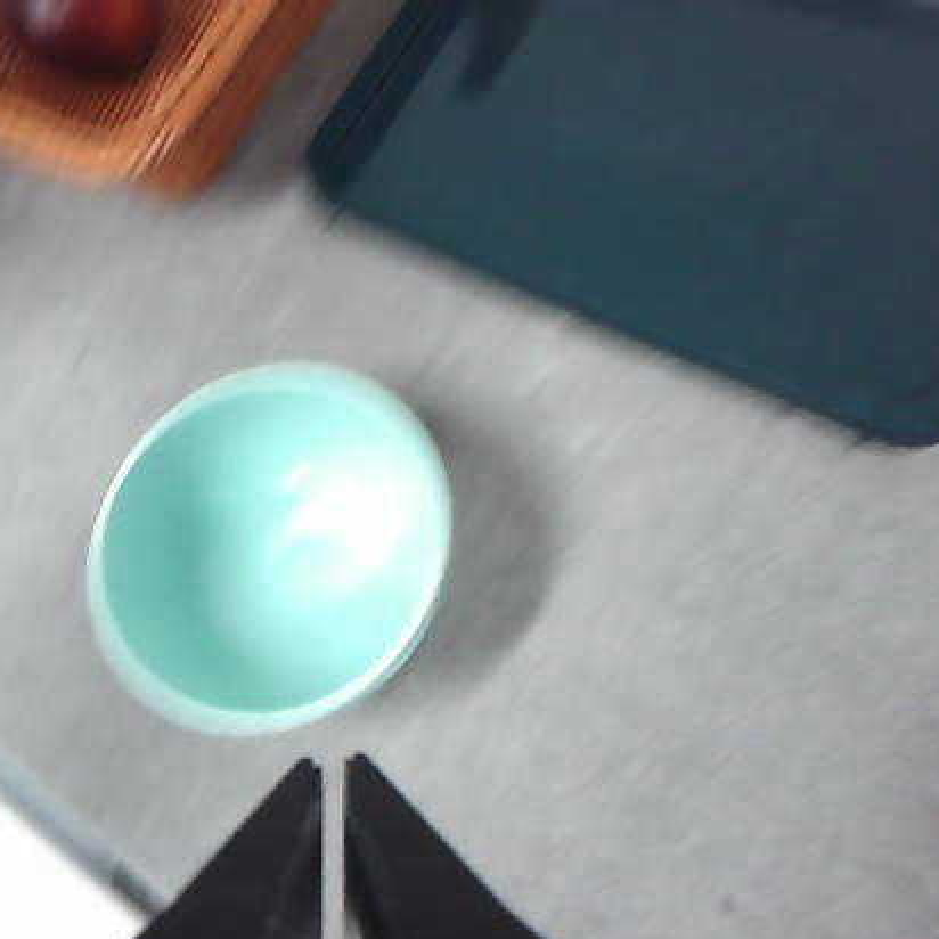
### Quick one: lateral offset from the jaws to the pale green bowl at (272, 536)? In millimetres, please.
21mm left

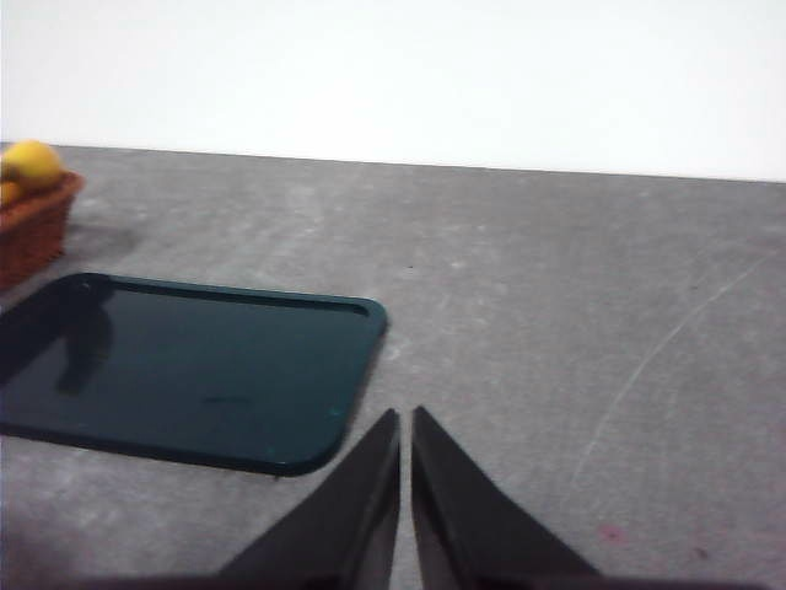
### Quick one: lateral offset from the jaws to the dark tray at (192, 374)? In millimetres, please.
130mm left

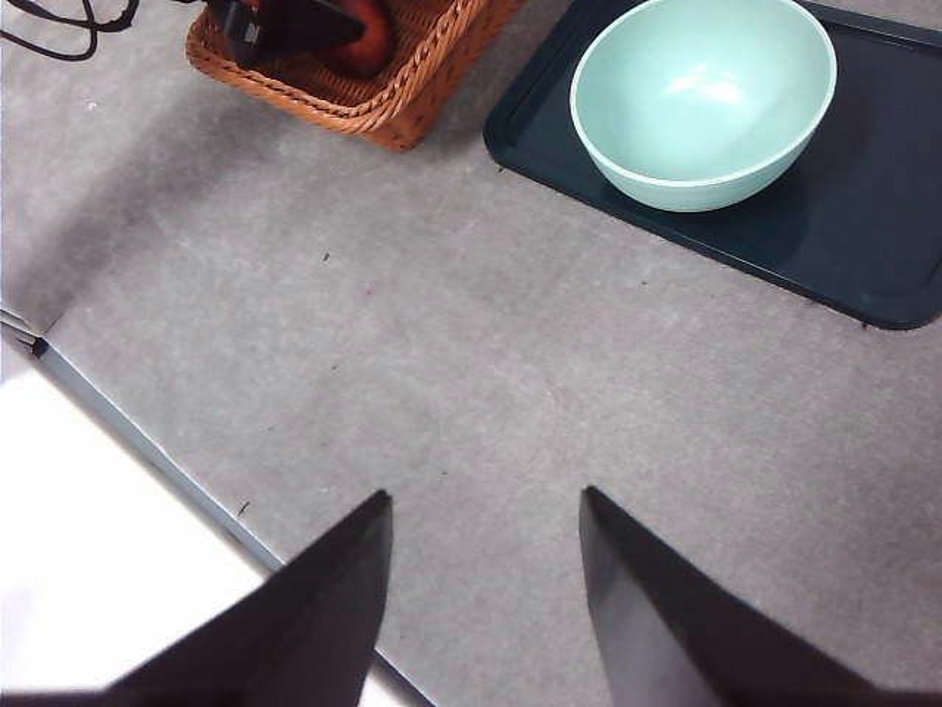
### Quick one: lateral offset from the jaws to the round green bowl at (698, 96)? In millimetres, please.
121mm right

